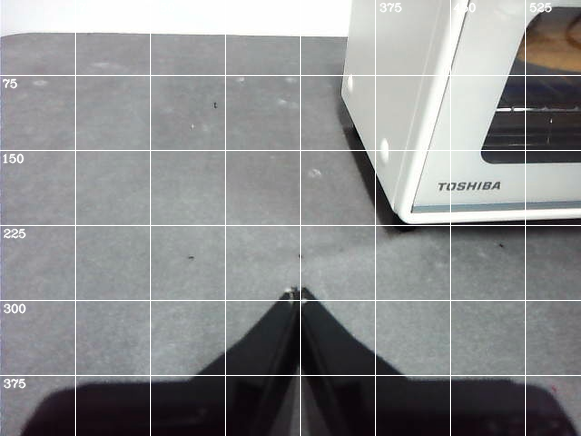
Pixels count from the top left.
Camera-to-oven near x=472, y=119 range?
22.4 cm

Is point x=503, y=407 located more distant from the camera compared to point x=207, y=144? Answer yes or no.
no

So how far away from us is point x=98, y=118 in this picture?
42.2 cm

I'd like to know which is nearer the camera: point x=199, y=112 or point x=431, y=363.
point x=431, y=363

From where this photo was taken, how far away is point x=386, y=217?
31.6 cm

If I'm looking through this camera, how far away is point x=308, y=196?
33.3 cm

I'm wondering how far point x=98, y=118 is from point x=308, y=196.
24.5 cm

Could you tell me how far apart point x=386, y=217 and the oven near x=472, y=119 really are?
10.9 cm

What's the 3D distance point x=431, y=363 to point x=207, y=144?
27.5 cm

